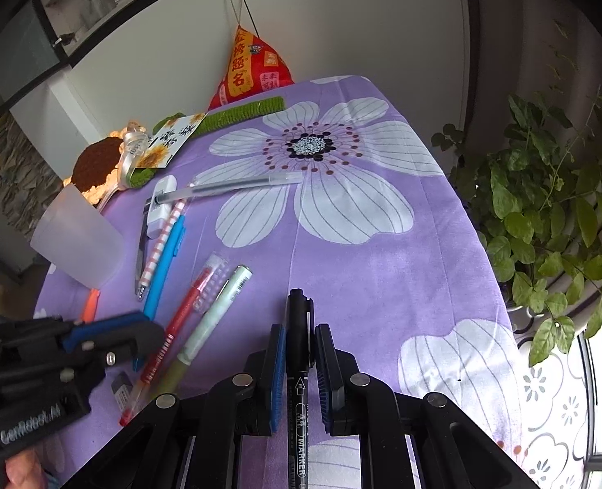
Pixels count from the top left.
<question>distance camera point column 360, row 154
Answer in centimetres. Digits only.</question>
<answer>21.5</answer>
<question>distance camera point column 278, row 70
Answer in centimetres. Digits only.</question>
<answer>38.1</answer>
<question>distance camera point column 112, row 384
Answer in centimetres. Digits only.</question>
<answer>13.4</answer>
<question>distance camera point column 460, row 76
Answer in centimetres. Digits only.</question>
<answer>48.4</answer>
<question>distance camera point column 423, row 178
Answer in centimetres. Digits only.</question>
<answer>18.2</answer>
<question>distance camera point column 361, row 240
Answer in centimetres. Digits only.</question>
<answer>16.1</answer>
